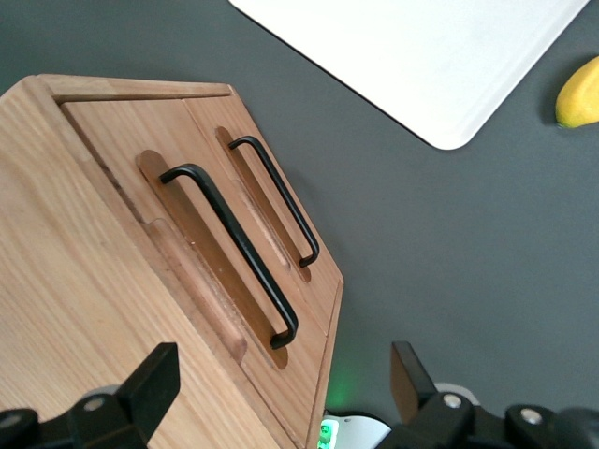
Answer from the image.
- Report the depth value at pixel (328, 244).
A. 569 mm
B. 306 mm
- A
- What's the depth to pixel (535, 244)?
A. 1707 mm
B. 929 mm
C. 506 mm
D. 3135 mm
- C
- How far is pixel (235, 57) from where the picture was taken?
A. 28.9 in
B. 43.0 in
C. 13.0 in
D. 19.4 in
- D
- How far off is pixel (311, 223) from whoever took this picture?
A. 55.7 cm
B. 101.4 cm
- A
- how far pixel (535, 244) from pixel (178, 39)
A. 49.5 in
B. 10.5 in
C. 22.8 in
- C
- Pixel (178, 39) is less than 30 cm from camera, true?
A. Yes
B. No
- B
